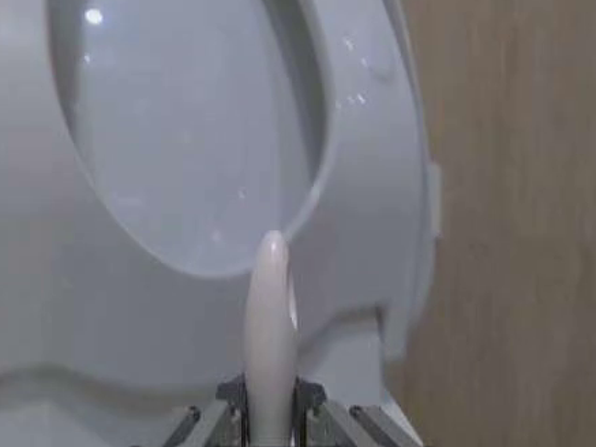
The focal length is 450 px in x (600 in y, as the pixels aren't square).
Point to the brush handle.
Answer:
(270, 335)

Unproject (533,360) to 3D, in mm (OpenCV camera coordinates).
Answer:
(318, 141, 630)

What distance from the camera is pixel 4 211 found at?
0.226 meters

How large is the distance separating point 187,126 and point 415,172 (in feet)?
0.624

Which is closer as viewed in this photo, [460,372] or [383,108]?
[383,108]

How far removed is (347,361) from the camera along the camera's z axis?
1.215 ft

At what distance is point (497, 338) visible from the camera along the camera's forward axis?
67.3cm

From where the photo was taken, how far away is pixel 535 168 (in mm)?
631

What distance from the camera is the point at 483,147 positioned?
0.692 m

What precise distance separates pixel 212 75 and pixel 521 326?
1.684 ft

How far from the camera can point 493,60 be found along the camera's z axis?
0.679 meters

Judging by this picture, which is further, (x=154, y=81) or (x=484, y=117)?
(x=484, y=117)

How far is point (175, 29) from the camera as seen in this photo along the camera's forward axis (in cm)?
35.5

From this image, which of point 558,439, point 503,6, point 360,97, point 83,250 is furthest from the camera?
point 503,6

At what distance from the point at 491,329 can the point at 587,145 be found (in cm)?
22.2

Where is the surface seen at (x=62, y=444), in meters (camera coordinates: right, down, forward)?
(-0.147, 0.103, 0.254)

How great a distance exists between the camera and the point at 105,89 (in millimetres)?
317

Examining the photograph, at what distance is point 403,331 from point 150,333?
21.7cm
